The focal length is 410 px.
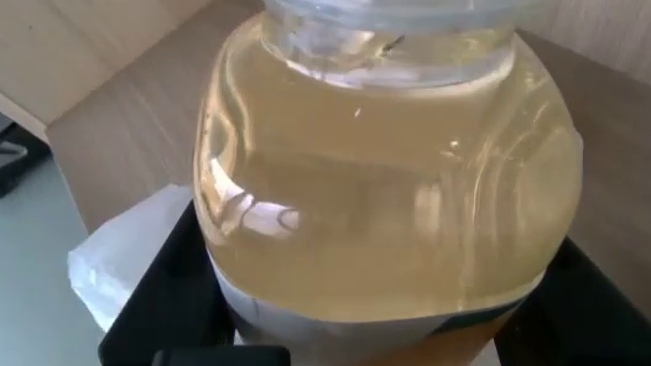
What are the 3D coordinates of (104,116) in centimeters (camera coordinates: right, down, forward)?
(-29.7, -9.0, 53.2)

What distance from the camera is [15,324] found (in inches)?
49.09

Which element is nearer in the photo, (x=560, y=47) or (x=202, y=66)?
(x=560, y=47)

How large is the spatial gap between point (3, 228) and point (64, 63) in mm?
1329

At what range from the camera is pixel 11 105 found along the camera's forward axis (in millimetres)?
493

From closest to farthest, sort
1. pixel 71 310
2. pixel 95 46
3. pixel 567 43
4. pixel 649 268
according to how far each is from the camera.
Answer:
1. pixel 649 268
2. pixel 567 43
3. pixel 95 46
4. pixel 71 310

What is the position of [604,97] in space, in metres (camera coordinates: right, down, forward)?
(0.250, -0.077, 0.363)

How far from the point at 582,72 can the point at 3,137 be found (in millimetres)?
1623

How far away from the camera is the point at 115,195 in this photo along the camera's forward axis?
1.473 feet

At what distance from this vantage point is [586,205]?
31.9 cm

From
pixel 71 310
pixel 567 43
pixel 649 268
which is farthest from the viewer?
pixel 71 310

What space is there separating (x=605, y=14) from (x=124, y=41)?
53.3 centimetres

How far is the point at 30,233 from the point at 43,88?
119.0 centimetres

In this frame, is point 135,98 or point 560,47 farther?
point 135,98

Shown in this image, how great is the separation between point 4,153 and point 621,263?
66.37 inches

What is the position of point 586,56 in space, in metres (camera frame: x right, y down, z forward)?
(0.235, -0.115, 0.364)

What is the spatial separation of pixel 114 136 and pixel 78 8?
0.158m

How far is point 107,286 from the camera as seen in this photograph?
10.17 inches

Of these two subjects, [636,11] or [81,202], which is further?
[81,202]

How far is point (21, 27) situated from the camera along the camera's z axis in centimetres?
44.6

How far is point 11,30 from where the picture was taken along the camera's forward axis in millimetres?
441

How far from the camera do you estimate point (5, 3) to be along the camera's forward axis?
1.390 ft

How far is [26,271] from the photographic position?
1334 millimetres
